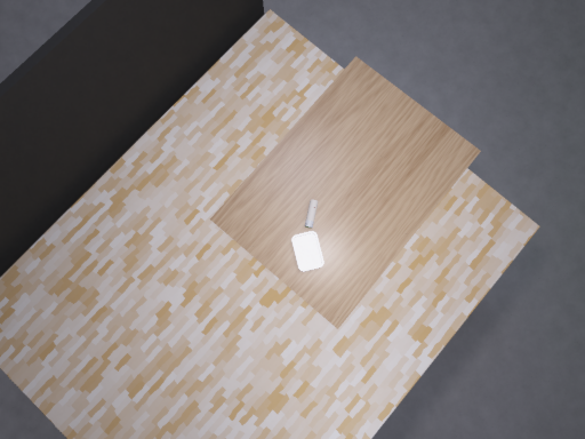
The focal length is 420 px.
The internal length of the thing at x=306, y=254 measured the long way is 0.084 metres.
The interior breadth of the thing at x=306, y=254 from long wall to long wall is 0.055 metres.
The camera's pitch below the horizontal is 80°.
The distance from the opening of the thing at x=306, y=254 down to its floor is 0.008 metres.
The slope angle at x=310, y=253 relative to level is 0°.
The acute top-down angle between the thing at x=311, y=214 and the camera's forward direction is 13°.
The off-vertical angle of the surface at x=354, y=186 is 90°.
